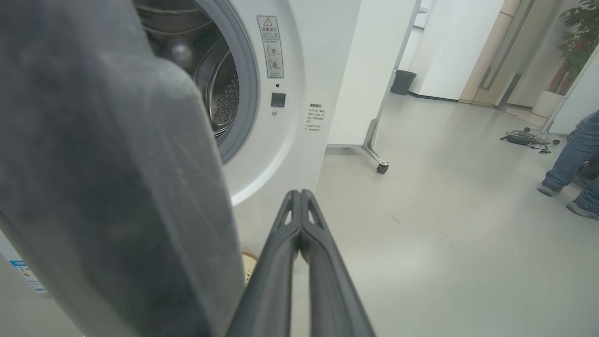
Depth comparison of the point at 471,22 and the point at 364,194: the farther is the point at 471,22.
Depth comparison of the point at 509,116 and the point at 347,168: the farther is the point at 509,116.
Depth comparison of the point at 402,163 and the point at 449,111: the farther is the point at 449,111.
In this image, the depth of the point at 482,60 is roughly 9.6 feet.
